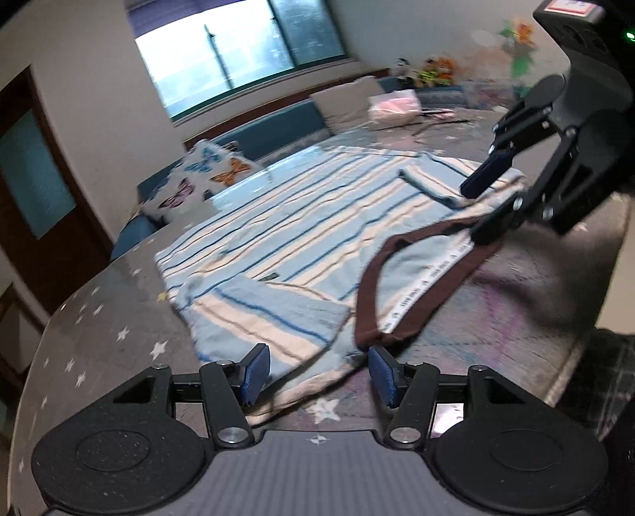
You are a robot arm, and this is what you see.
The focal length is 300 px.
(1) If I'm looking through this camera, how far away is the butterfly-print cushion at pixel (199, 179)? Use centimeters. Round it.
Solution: 149 cm
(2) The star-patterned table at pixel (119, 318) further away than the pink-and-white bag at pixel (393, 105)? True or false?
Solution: false
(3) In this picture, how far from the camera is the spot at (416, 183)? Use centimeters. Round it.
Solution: 34 cm
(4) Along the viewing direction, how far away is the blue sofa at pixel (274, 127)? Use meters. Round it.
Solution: 1.85 m
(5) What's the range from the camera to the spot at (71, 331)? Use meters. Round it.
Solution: 0.39 m
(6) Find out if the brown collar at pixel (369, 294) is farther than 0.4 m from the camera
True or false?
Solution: false
